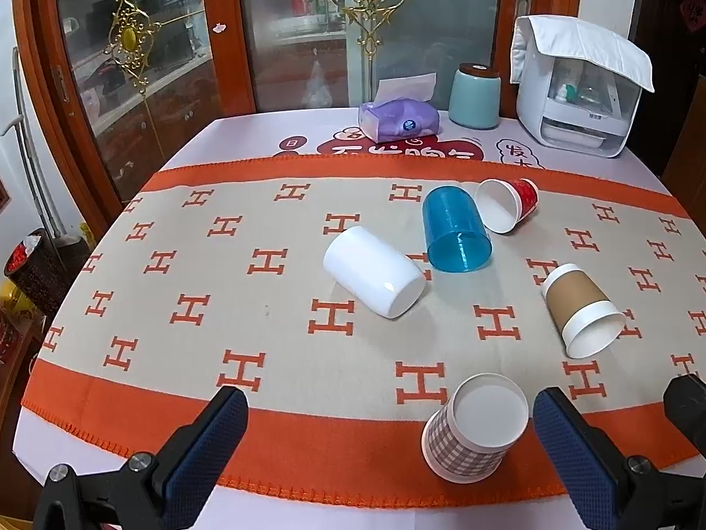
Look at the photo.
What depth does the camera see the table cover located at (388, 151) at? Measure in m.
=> approximately 0.579 metres
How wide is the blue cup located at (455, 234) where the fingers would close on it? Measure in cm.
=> approximately 6.7 centimetres
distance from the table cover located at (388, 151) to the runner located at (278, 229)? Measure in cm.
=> approximately 26.6 centimetres
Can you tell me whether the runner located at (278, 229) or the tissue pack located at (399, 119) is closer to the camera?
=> the runner
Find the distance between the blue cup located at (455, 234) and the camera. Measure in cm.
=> approximately 35.4 centimetres
